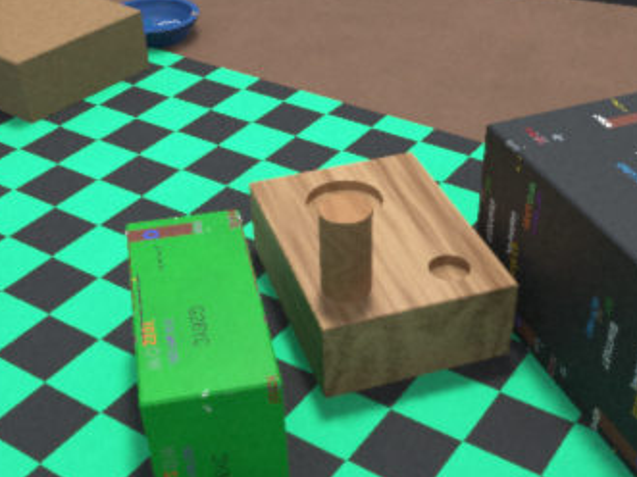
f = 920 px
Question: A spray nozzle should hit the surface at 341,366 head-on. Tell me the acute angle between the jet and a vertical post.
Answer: 90°

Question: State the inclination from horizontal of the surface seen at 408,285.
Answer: 0°

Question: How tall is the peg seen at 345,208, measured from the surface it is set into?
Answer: 0.031 m

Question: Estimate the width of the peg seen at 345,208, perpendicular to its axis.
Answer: 0.017 m

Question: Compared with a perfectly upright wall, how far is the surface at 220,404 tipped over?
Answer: 1°

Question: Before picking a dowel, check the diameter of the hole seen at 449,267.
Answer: 0.015 m

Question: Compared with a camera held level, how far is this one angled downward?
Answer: 35°

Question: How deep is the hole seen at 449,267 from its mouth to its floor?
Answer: 0.004 m

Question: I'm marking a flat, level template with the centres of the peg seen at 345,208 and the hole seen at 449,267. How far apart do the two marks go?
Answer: 0.037 m

